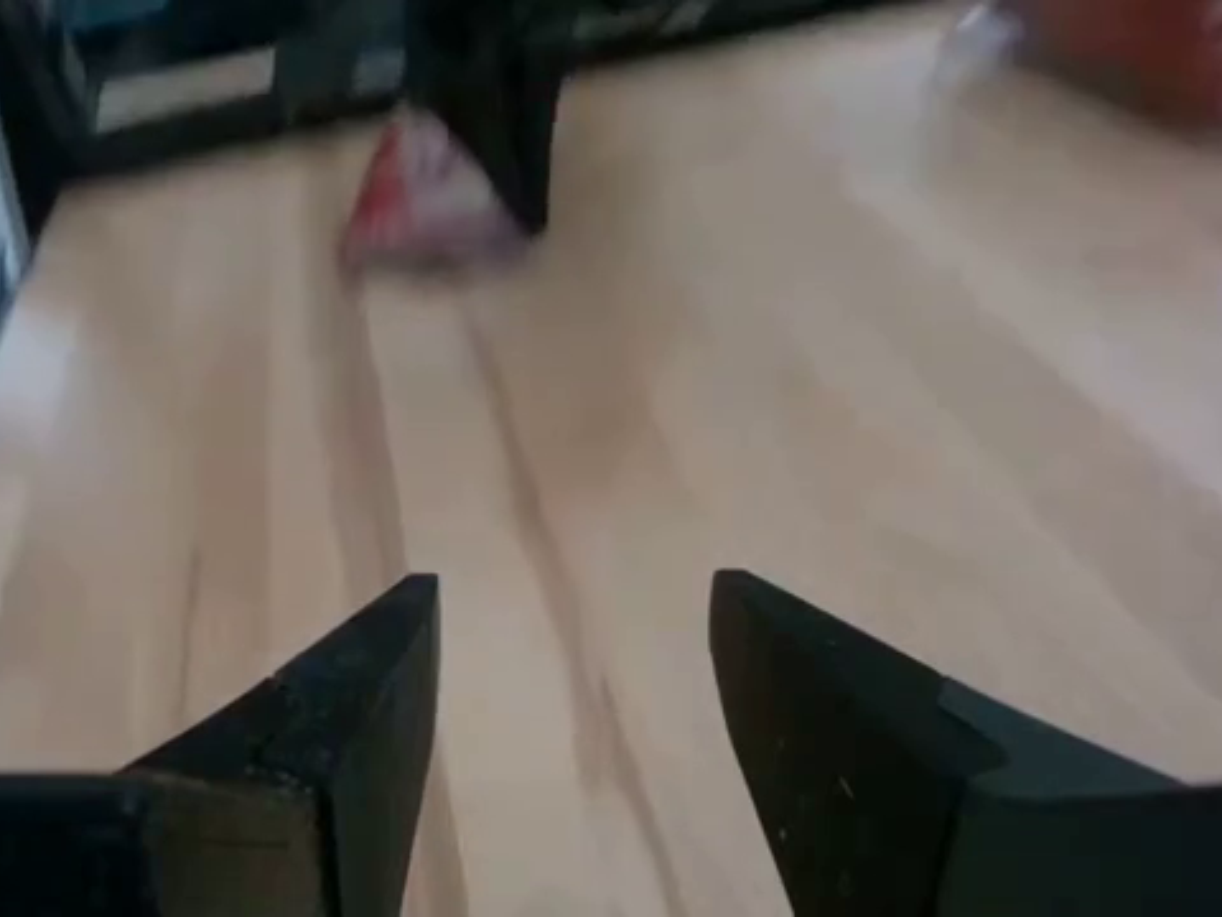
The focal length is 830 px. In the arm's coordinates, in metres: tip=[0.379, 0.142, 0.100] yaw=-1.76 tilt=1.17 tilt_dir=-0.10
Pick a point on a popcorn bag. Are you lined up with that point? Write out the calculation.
Popcorn bag: pixel (1192, 59)
Spot straight below the gripper: (637, 893)
Gap right in the picture ≈ 0.282 m
Gap up in the picture ≈ 0.318 m
Picture right, in the arm's axes = (cos(yaw), sin(yaw)) = (cos(-1.76), sin(-1.76)) = (-0.188, -0.982)
Picture up, in the arm's axes = (-sin(yaw), cos(yaw)) = (0.982, -0.188)
Move = gap right * picture right + gap up * picture up = 0.282 * (-0.188, -0.982) + 0.318 * (0.982, -0.188) = (0.259, -0.337) m
Goal = tip + move = (0.379, 0.142) + (0.259, -0.337) = (0.638, -0.195) m
Distance to move = sqrt(0.259^2 + (-0.337)^2) = 0.425 m
Lined up (within 0.02 m)? 0.425 >= 0.02, so no
